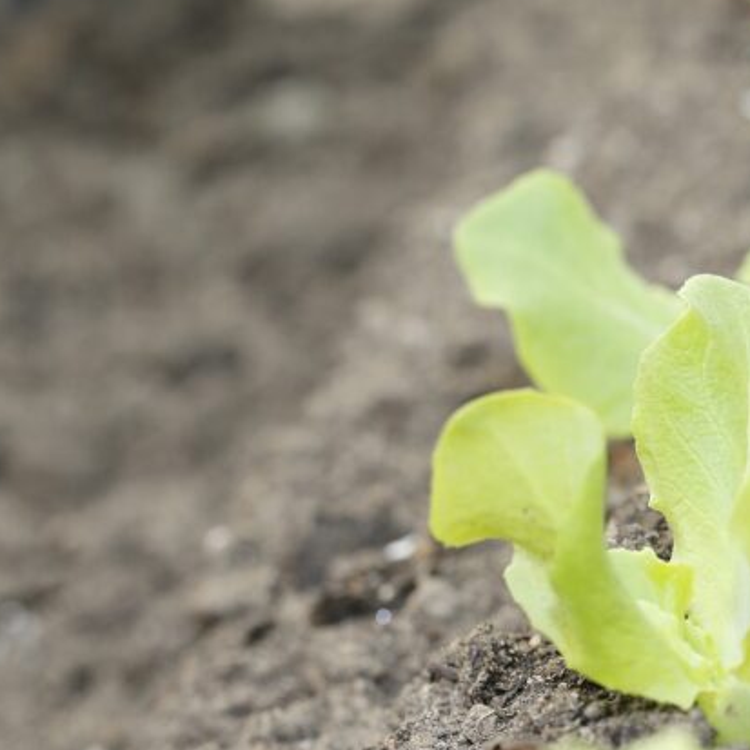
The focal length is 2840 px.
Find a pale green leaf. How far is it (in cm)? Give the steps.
Location: (725, 425)
Endpoints: (725, 663), (747, 287)
Apparent size = sqrt((747 - 725)^2 + (663 - 287)^2) = 377 px
True size ≈ 6.2 cm
Depth = focal length * true size / apparent size = 2840 * 6.2 / 377 = 46.7 cm
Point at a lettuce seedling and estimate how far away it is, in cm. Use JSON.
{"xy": [732, 522], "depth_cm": 44.5}
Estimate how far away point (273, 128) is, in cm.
92.4
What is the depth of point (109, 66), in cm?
97.2
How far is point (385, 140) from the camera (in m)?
0.902
